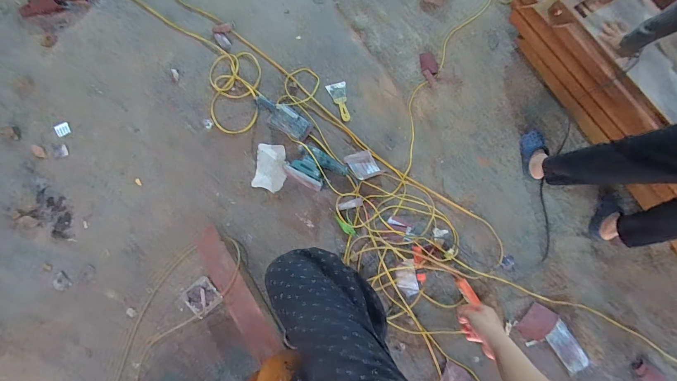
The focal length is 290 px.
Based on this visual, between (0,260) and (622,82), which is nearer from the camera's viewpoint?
(622,82)

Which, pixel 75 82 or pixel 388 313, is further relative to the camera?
pixel 75 82

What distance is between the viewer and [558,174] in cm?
113.6

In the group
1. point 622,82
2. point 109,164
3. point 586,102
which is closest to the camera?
point 622,82

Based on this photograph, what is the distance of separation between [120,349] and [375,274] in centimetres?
106.4

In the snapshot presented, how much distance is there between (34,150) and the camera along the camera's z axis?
1.284 m

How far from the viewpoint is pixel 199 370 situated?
1.142 m

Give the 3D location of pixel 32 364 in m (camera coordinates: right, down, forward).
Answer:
(-1.183, 0.673, 1.122)

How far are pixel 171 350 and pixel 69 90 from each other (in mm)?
1256

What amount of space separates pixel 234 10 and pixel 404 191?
1.241 metres

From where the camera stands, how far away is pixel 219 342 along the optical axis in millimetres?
1176

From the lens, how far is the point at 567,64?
1.182 meters

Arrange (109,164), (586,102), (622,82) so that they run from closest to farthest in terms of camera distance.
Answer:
(622,82) → (586,102) → (109,164)

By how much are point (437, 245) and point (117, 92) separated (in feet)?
5.308

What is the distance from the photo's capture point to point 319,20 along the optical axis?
1.454 m

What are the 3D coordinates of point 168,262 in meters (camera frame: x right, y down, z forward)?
(-0.722, 0.305, 1.230)

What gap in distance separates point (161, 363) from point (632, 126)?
1.990m

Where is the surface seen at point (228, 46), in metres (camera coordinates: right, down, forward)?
(-0.538, -0.703, 1.418)

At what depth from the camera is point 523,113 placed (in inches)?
52.77

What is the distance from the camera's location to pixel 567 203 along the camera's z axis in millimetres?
1257

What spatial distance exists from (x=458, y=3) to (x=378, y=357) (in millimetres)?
1661

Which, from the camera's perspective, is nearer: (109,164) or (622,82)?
(622,82)

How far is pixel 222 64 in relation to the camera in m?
1.400
